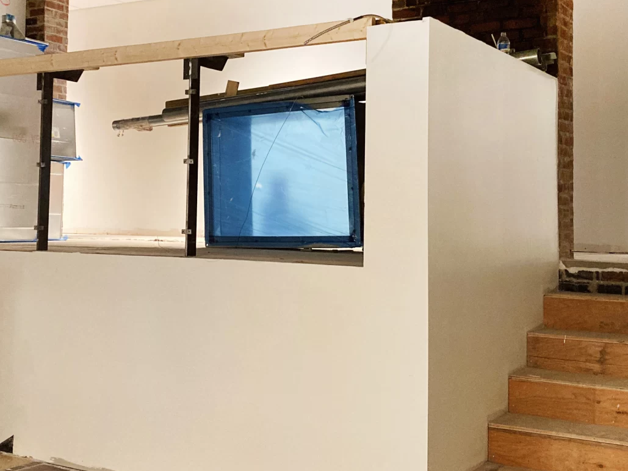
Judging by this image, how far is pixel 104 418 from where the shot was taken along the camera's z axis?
3963mm

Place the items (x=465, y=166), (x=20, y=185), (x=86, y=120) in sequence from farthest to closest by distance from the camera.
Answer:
(x=86, y=120)
(x=20, y=185)
(x=465, y=166)

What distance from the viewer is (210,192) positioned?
4.34 m

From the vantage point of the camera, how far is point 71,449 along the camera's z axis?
13.3ft

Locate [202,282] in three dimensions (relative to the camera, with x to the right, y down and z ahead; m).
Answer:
(-0.45, 0.19, 3.72)

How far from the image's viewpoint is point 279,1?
9.05 metres

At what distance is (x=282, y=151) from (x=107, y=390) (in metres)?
1.29

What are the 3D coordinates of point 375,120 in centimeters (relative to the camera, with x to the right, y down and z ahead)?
(22, -42, 331)

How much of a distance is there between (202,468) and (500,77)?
2.02m

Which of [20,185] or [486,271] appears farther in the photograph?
[20,185]

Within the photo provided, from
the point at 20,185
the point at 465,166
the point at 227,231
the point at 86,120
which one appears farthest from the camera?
the point at 86,120

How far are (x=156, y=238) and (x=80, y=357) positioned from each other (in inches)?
166

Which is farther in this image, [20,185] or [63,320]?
[20,185]

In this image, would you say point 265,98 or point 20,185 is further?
point 20,185

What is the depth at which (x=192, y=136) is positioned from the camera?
388 centimetres

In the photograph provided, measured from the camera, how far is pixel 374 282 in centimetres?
331

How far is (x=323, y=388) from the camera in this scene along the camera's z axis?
3.42 meters

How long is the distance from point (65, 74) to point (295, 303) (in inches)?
68.9

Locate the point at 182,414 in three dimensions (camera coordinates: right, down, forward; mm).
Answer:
(-538, 725, 3757)

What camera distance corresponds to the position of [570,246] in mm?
5210

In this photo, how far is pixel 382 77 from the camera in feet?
10.8

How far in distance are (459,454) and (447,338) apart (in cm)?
44

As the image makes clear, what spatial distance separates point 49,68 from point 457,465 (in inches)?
96.2
